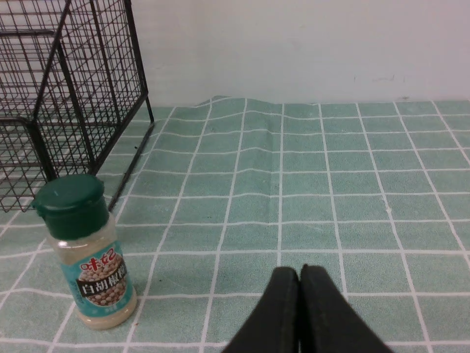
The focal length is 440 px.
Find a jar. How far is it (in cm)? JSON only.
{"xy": [88, 250], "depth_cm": 26.6}
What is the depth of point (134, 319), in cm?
31.0
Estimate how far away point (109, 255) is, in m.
0.277
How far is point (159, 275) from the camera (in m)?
0.342
